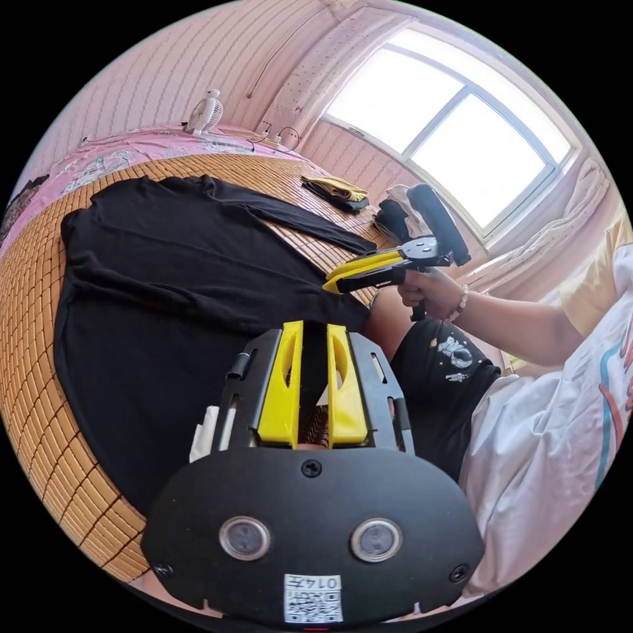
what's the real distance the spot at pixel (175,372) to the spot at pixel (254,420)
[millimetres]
159 millimetres.
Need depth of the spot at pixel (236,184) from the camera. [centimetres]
41.1 centimetres.
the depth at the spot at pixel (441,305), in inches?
9.6 inches.
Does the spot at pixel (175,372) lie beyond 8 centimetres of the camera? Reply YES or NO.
YES.
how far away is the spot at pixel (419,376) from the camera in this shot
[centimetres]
29.9 centimetres.
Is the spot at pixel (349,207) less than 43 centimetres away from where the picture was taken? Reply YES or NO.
NO.
